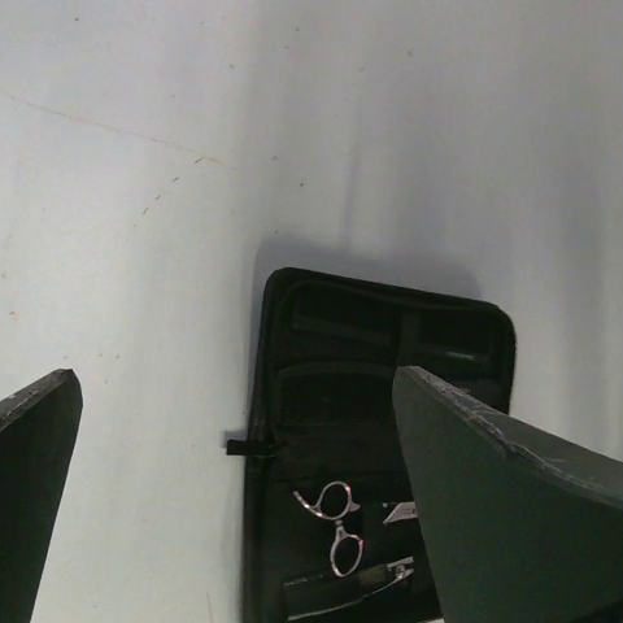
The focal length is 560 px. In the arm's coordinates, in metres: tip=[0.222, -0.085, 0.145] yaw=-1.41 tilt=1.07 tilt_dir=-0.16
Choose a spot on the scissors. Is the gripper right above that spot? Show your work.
Scissors: pixel (342, 535)
Where the gripper would land: (89, 380)
Gap right in the image ≈ 0.151 m
Gap up in the image ≈ -0.092 m
Image right, in the arm's axes = (cos(yaw), sin(yaw)) = (cos(-1.41), sin(-1.41)) = (0.160, -0.987)
Image up, in the arm's axes = (-sin(yaw), cos(yaw)) = (0.987, 0.160)
Move = gap right · image right + gap up · image up = 0.151 · (0.160, -0.987) + (-0.092) · (0.987, 0.160) = (-0.067, -0.164) m
Goal = tip + move = (0.222, -0.085) + (-0.067, -0.164) = (0.155, -0.249) m
Length of the move = √((-0.067)² + (-0.164)²) = 0.177 m
Lined up (within 0.02 m)? 0.177 ≥ 0.02, so no
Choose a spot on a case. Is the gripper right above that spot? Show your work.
Case: pixel (345, 327)
Where the gripper would land: (89, 380)
Gap right in the image ≈ 0.155 m
Gap up in the image ≈ 0.033 m
Image right, in the arm's axes = (cos(yaw), sin(yaw)) = (cos(-1.41), sin(-1.41)) = (0.160, -0.987)
Image up, in the arm's axes = (-sin(yaw), cos(yaw)) = (0.987, 0.160)
Move = gap right · image right + gap up · image up = 0.155 · (0.160, -0.987) + 0.033 · (0.987, 0.160) = (0.057, -0.148) m
Goal = tip + move = (0.222, -0.085) + (0.057, -0.148) = (0.279, -0.233) m
Length of the move = √(0.057² + (-0.148)²) = 0.159 m
Lined up (within 0.02 m)? 0.159 ≥ 0.02, so no
